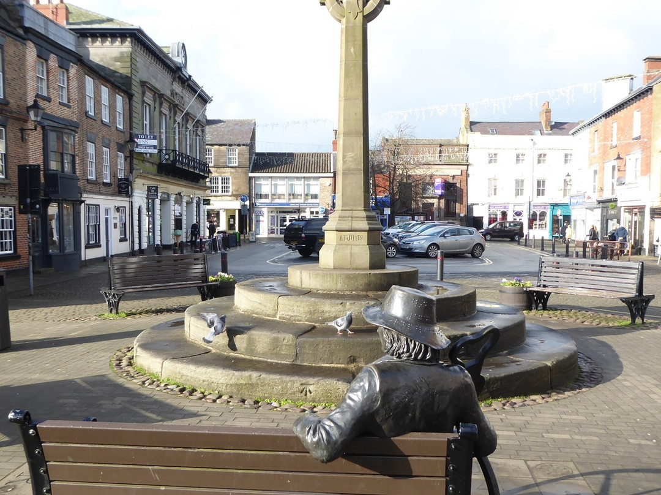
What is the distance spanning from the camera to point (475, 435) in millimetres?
2238

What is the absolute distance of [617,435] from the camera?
469 cm

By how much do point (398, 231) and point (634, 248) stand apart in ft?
41.3

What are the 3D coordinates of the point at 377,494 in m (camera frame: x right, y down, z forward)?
(0.19, 1.01, 2.31)

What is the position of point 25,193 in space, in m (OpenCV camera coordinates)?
(-7.76, -1.36, 14.28)

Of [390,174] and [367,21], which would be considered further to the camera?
[390,174]

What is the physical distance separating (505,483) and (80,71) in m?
24.4

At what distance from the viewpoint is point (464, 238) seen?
26.2 m

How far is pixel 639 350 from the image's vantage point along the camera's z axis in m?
7.81

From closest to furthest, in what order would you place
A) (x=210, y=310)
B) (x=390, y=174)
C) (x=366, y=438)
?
(x=366, y=438)
(x=210, y=310)
(x=390, y=174)

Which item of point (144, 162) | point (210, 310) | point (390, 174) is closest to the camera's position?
point (210, 310)

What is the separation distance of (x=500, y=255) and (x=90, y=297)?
2054 centimetres

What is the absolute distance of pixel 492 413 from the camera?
518 cm

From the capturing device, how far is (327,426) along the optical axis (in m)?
2.24

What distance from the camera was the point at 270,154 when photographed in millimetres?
61281

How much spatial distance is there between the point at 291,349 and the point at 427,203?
2135 inches

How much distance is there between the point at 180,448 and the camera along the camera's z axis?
2.33 m

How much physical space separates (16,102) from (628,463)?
810 inches

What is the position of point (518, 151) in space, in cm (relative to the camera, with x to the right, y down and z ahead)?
(1851, -948, 5519)

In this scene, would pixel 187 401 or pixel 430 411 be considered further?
pixel 187 401

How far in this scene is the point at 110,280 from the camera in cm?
1080

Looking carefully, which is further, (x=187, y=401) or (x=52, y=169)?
(x=52, y=169)

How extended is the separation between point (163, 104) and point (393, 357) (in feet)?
116
